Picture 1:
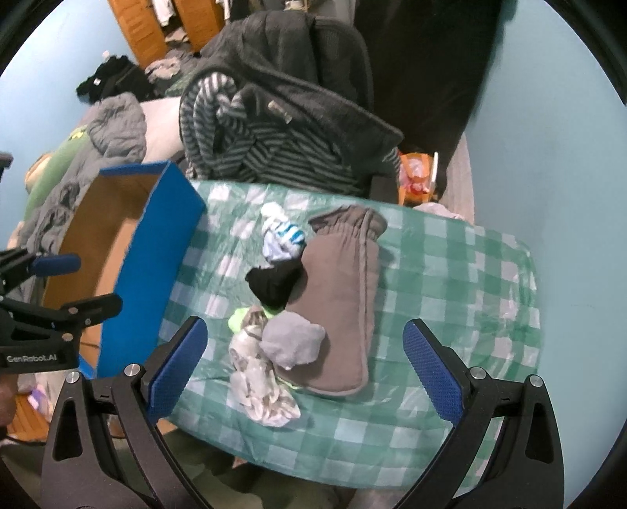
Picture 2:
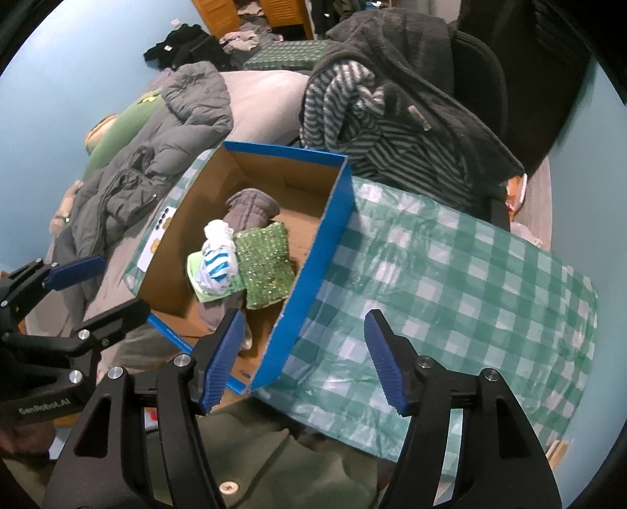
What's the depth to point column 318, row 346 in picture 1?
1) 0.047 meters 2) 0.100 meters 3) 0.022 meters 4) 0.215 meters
4
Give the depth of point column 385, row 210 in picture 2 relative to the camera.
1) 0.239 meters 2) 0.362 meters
2
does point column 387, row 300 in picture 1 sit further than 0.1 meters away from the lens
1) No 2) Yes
2
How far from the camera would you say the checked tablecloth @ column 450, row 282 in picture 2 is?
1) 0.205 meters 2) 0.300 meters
2
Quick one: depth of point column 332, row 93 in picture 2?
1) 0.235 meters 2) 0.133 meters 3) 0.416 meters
3
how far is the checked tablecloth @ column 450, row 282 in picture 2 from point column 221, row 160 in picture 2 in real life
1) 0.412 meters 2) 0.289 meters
1
